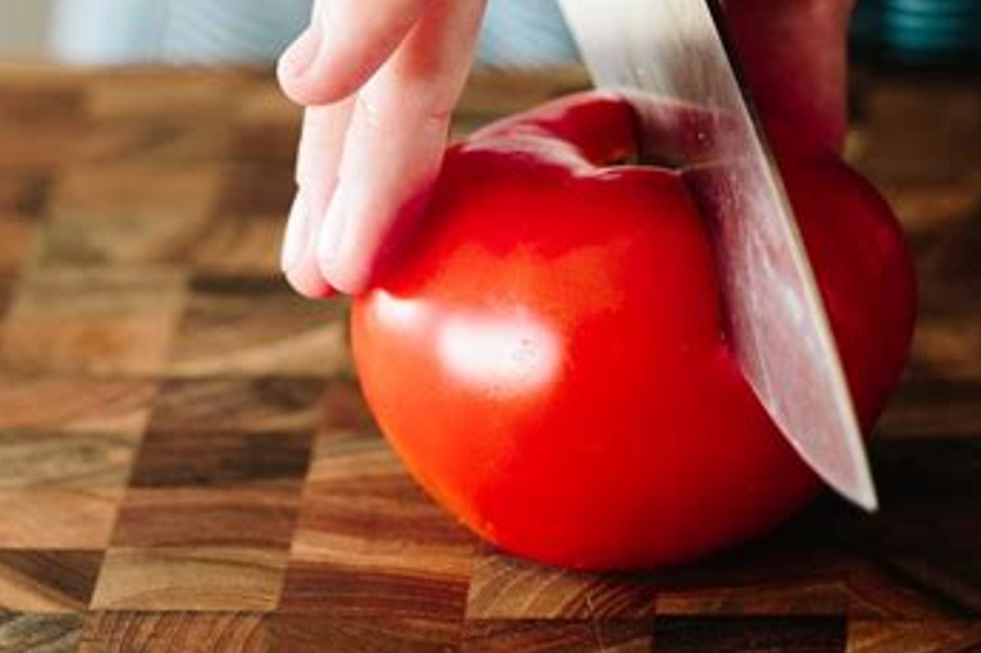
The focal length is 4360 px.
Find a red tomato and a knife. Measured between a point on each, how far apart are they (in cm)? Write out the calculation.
Red tomato: pixel (605, 340), depth: about 65.9 cm
Knife: pixel (694, 118), depth: about 67.7 cm
Gap in the image plane: about 3.6 cm
Depth gap = 67.7 - 65.9 = 1.8 cm
Total distance = sqrt(gap in the image plane^2 + depth gap^2) = sqrt(3.6^2 + 1.8^2) = 4.0 cm
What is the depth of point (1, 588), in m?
0.681
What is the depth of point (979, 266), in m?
0.766
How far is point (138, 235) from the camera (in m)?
0.784
